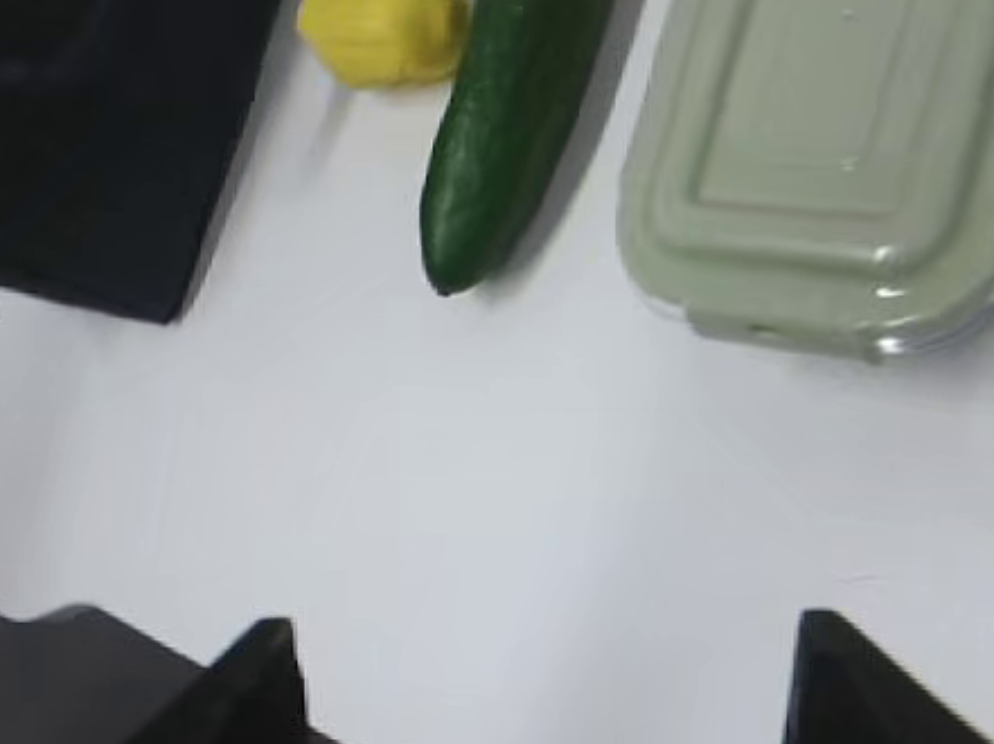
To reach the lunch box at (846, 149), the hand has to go right.
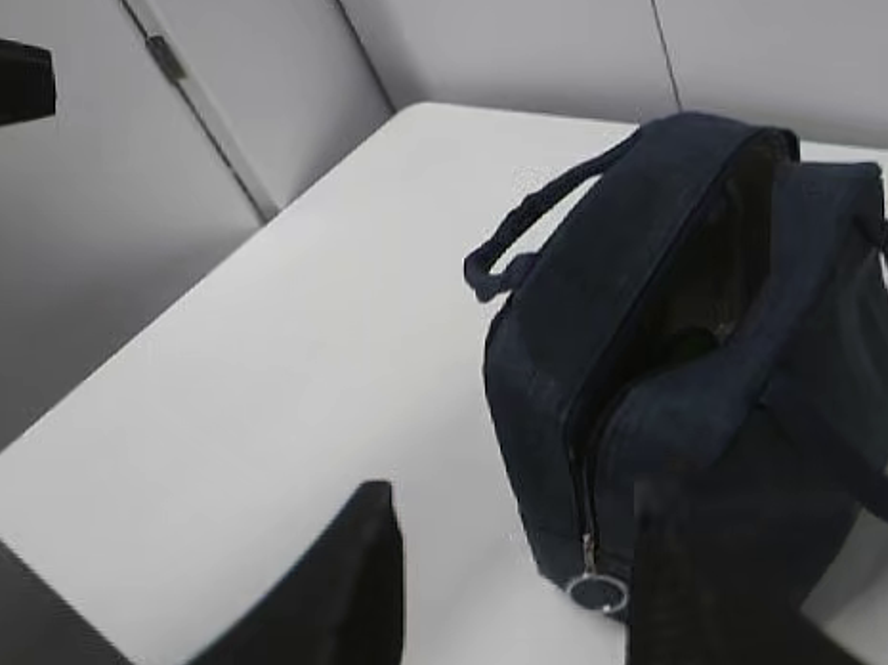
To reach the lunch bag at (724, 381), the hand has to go right.
